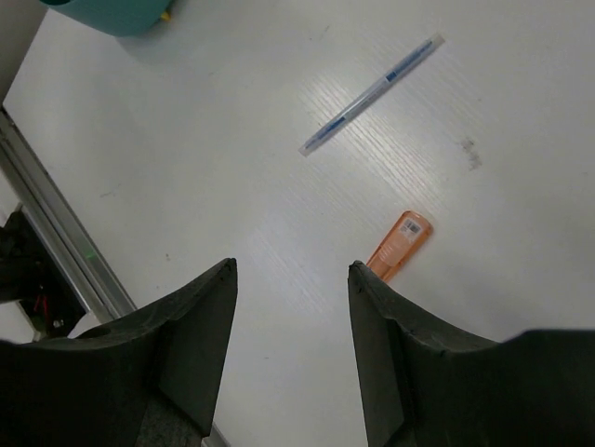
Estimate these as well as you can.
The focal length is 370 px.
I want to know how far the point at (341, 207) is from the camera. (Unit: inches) 13.3
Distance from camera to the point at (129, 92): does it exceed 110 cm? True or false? false
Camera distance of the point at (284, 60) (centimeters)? 35.7
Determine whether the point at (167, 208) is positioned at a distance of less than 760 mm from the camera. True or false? true
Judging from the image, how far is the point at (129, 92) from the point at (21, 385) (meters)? 0.474
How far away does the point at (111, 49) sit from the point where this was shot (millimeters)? 455
